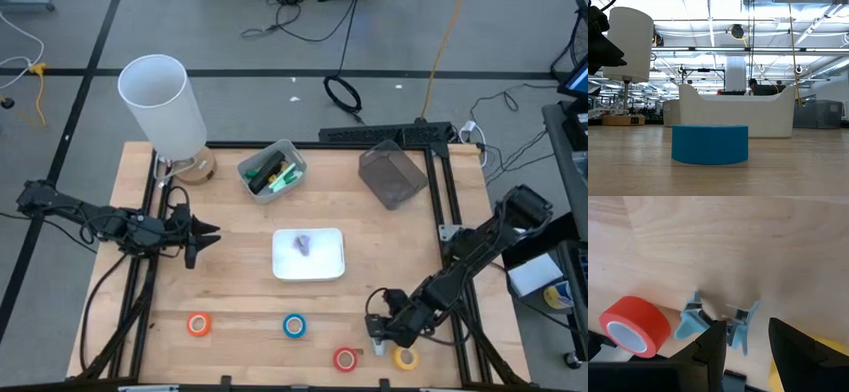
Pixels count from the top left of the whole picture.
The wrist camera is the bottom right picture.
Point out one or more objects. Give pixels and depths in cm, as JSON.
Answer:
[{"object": "red tape roll", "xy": [635, 326], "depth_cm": 15.5}, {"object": "light-blue staple remover", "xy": [695, 322], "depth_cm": 12.0}]

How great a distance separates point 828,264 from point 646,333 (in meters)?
0.147

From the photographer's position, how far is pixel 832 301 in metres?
0.102

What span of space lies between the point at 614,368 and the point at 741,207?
3.44 inches

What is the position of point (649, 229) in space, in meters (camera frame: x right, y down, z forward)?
(-0.046, -0.044, 0.122)

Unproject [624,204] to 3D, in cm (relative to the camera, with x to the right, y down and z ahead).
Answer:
(-6.1, -5.8, 11.8)

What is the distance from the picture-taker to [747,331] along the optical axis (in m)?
0.125

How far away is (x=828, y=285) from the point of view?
0.097 meters

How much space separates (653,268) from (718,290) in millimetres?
57

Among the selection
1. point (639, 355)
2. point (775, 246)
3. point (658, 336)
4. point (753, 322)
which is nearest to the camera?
point (775, 246)

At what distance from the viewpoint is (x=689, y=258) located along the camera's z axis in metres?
0.124

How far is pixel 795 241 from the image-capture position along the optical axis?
90mm

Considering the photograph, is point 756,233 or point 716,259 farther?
point 716,259

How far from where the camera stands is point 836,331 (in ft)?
0.376

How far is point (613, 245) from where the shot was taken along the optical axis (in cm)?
14.6

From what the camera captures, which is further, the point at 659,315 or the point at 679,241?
the point at 659,315

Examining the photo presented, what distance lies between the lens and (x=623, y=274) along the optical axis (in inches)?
6.49

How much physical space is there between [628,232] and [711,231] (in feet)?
0.218
